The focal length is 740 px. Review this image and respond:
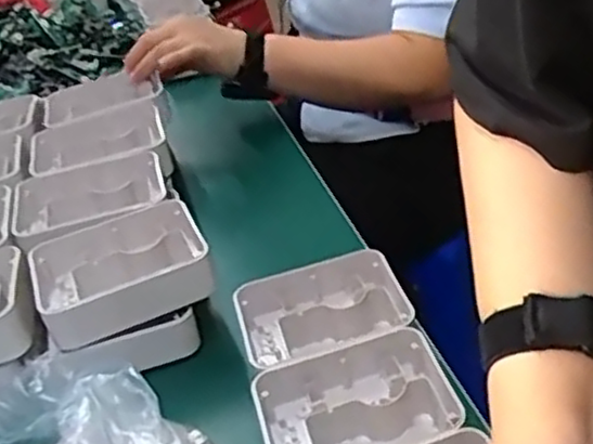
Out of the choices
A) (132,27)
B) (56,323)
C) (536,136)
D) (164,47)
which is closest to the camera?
(536,136)

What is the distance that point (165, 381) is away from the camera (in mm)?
596

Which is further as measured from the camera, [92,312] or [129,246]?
[129,246]

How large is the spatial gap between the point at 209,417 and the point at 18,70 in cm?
58.1

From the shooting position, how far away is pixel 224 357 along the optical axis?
0.61m

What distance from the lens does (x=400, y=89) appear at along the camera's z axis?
2.768 ft

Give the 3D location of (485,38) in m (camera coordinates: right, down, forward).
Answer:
(0.084, -0.082, 0.318)

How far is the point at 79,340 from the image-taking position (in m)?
0.57

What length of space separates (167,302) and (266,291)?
0.263 ft

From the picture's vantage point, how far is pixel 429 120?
3.316 ft

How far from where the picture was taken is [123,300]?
55.9 centimetres

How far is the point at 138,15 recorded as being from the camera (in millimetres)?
1190

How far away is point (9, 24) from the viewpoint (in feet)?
3.38

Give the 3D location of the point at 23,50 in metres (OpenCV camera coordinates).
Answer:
(-0.353, -0.225, 0.987)

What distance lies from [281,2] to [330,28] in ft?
3.85

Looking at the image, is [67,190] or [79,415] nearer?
[79,415]

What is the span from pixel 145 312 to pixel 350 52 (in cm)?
42.5

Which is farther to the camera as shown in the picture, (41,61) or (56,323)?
(41,61)

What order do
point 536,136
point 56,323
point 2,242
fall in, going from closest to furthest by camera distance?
point 536,136, point 56,323, point 2,242

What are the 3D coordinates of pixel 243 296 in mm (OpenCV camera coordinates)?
(-41, 58, 599)

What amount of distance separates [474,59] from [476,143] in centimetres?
4.6

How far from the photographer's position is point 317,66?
2.766 ft

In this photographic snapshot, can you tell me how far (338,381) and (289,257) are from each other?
1.223ft
